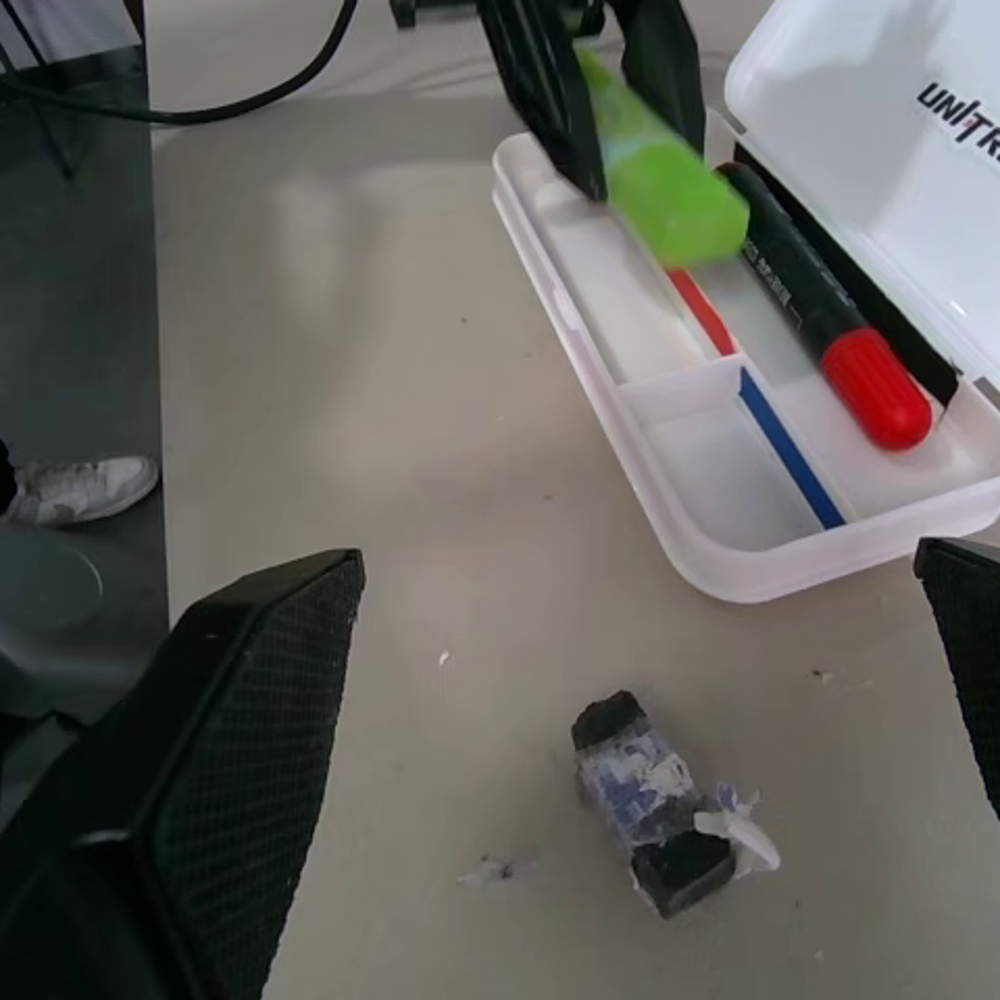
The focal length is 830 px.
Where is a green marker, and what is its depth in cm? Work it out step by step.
Location: (657, 169)
Endpoints: (609, 196), (674, 131)
Apparent size = √((674 − 609)² + (196 − 131)²) = 92 px
Real size ≈ 2.7 cm
Depth = focal length × real size ÷ apparent size = 830 × 2.7 ÷ 92 = 24.4 cm
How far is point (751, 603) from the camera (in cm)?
19.8
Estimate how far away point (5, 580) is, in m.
0.374
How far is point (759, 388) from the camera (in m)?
0.226
